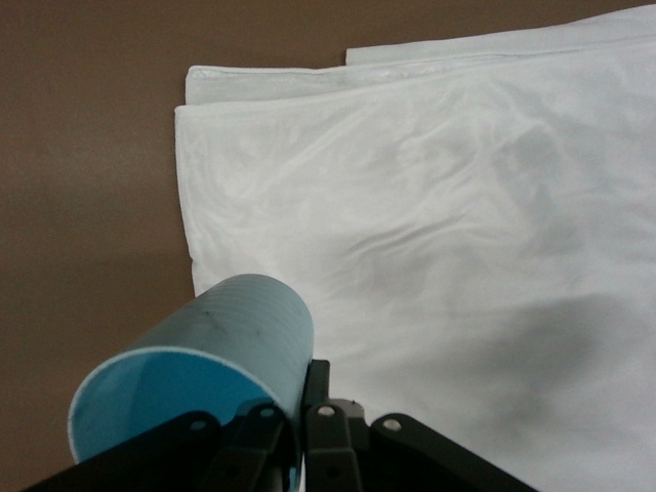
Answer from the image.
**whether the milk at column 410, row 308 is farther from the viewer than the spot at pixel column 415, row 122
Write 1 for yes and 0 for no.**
Milk not found

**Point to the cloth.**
column 461, row 224

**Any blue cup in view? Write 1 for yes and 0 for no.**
1

